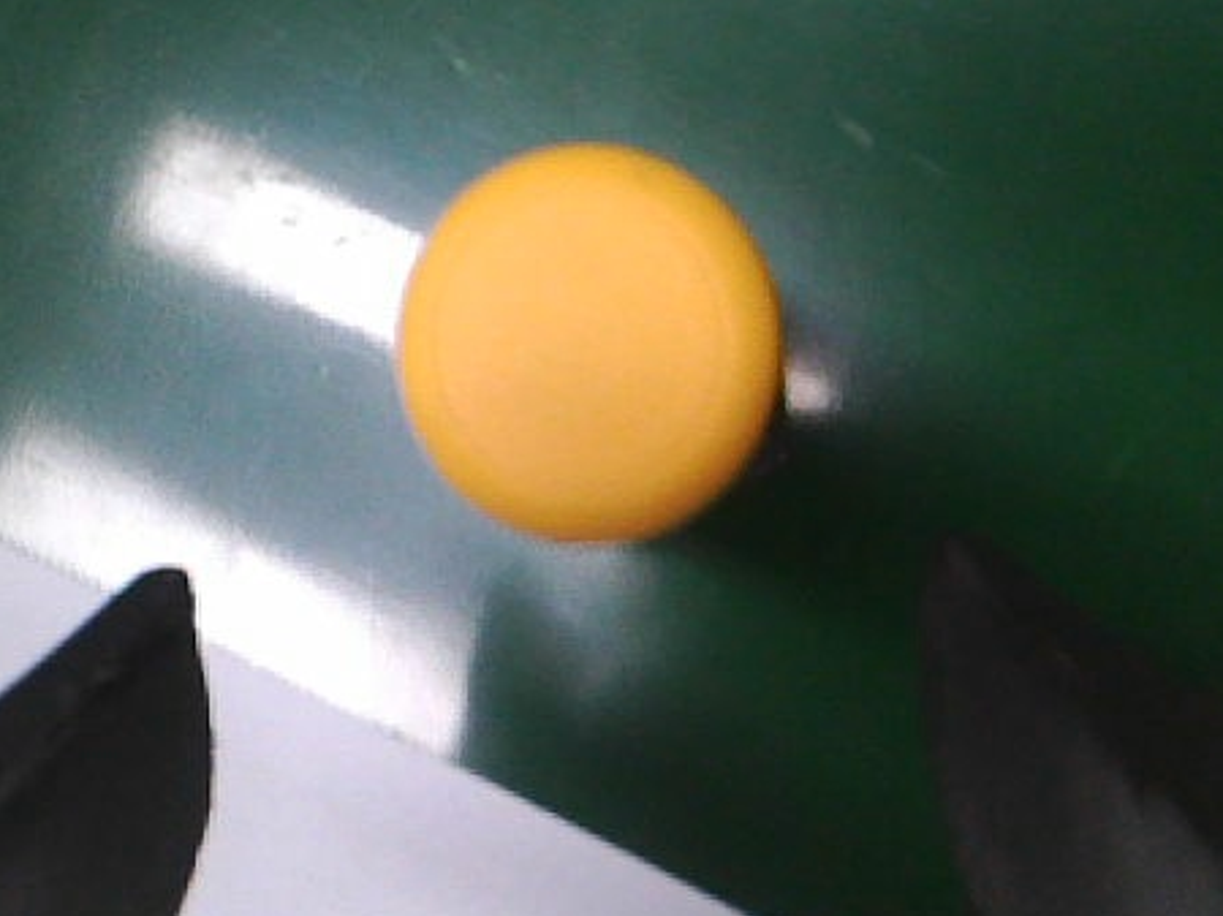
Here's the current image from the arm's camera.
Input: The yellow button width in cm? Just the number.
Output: 3.5
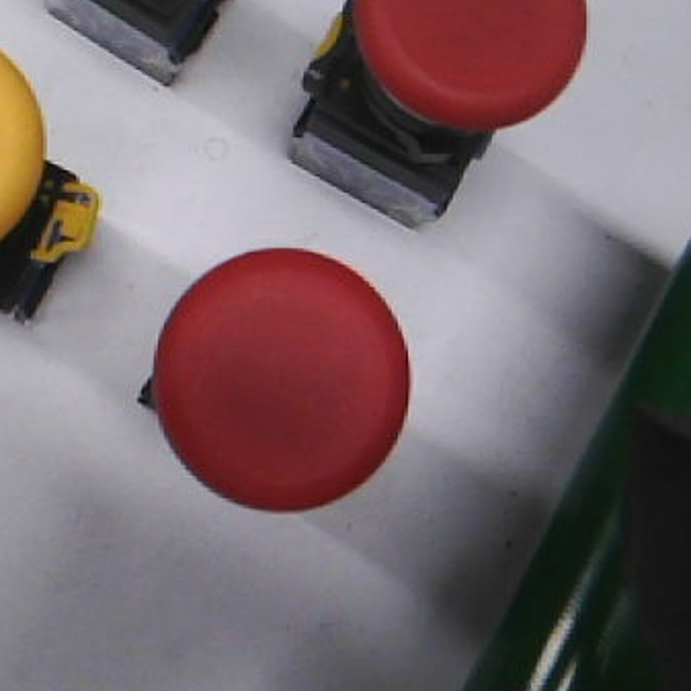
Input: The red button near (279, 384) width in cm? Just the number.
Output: 3.8
